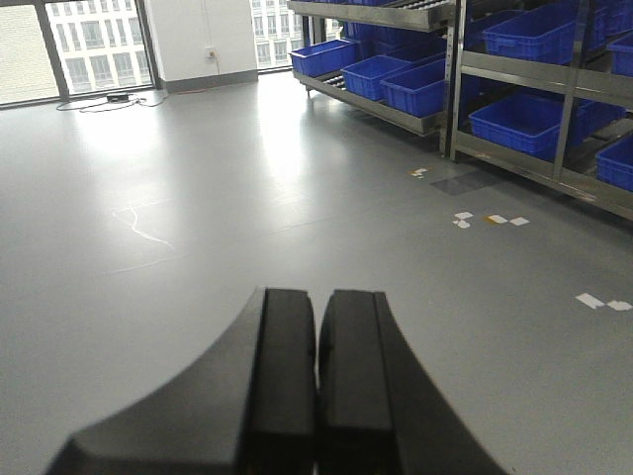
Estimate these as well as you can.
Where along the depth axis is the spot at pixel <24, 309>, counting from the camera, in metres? roughly 1.64 m
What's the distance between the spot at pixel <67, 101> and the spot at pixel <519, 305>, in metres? roughly 4.20 m
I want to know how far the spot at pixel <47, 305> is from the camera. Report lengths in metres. roughly 1.65 m
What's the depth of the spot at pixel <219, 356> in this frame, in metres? roughly 0.09 m
